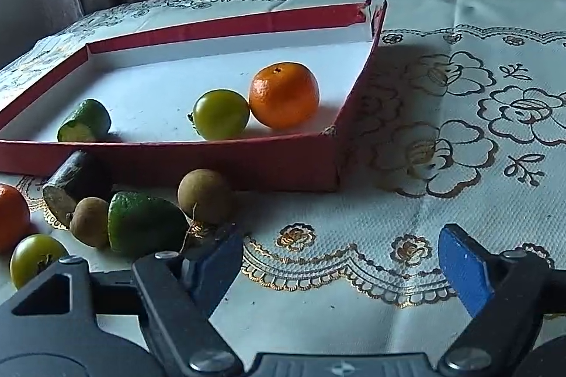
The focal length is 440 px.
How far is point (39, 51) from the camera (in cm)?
59.4
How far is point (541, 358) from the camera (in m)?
0.05
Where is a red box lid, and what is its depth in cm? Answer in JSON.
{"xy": [181, 162], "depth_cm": 21.8}
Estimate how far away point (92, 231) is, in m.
0.19
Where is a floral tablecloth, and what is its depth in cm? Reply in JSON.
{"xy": [551, 117], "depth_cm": 24.0}
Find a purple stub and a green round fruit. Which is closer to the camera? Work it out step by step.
Purple stub: at (75, 187), depth ≈ 20.9 cm
Green round fruit: at (221, 114), depth ≈ 25.4 cm
Comparison: 20.9 < 25.4
Closer to the camera: purple stub
